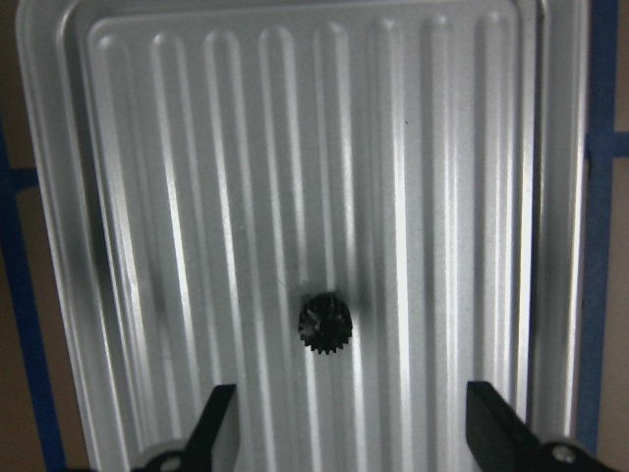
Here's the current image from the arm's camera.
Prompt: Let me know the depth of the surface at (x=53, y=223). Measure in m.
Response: 0.172

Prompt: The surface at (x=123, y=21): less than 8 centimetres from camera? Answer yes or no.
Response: No

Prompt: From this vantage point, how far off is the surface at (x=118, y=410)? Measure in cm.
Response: 19.7

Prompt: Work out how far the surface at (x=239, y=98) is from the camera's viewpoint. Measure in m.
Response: 0.175

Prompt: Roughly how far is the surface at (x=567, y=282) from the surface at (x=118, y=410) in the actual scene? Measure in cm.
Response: 19.5

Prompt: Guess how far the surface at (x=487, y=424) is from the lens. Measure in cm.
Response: 12.6

